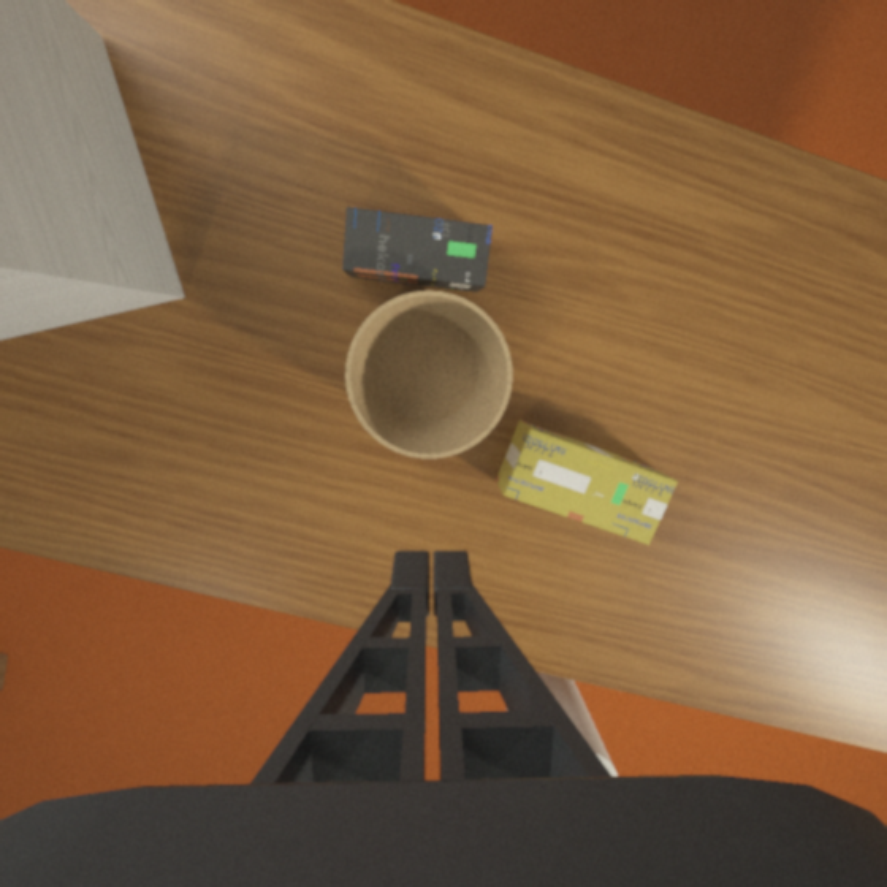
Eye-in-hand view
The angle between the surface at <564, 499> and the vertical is 90 deg.
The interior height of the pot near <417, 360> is 7 centimeters.
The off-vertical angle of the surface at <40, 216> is 0 deg.
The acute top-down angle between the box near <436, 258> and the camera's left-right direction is 6 deg.
